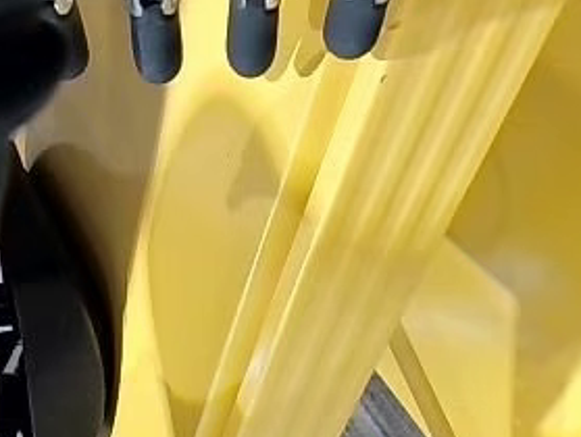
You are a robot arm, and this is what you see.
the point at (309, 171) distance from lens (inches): 7.5
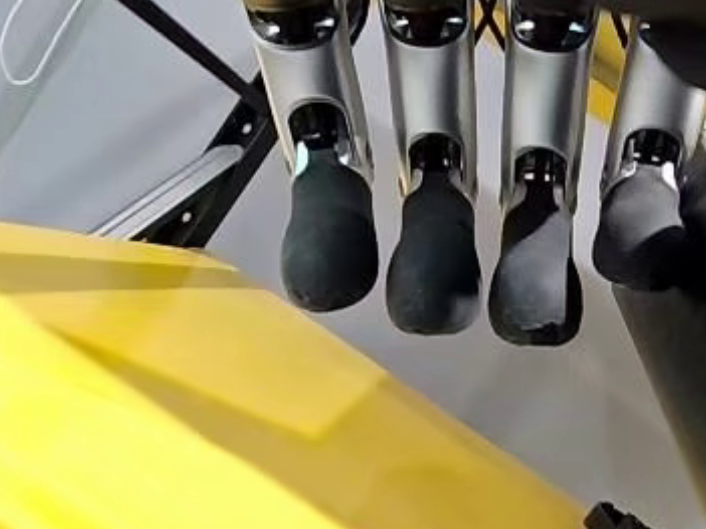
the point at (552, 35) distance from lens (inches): 4.3
